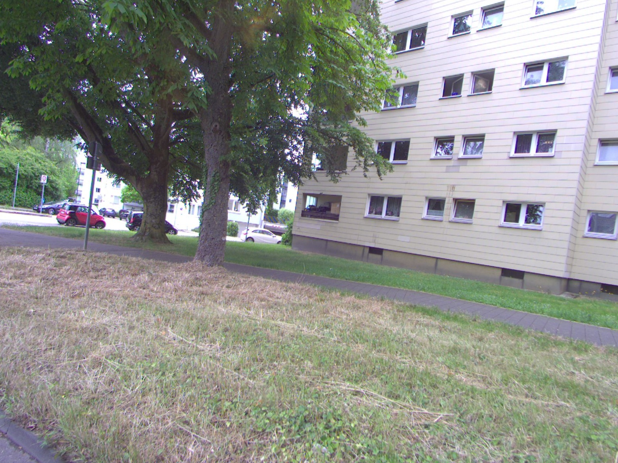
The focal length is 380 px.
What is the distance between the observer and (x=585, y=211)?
14.9 metres

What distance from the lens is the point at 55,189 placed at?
41091mm

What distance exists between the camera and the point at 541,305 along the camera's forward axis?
10604mm

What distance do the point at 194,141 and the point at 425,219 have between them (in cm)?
1039

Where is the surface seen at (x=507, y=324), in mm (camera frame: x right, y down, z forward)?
(3502, 1578, 6795)

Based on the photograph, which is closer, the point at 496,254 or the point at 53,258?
the point at 53,258

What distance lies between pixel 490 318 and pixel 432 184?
10969mm

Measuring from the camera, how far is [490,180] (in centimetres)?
1576

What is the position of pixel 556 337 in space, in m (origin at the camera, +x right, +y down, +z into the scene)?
(4.01, 1.65, 6.26)

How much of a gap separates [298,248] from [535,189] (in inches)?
478

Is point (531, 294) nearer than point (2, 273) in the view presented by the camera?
No

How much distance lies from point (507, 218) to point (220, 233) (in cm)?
1271

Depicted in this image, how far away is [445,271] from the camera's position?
54.5ft

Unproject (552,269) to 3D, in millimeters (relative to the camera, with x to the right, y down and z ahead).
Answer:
(8846, 1322, 14093)

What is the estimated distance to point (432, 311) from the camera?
278 inches

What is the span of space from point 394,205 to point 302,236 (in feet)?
18.7

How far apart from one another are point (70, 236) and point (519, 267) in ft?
58.2

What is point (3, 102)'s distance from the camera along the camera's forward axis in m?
14.2

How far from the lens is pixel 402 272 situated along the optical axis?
15.7 metres

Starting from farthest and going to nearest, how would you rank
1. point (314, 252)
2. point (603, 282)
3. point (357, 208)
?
1. point (314, 252)
2. point (357, 208)
3. point (603, 282)

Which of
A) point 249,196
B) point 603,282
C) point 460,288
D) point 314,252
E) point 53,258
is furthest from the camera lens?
point 314,252

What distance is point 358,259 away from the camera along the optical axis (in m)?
19.6

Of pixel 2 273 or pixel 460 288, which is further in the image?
pixel 460 288
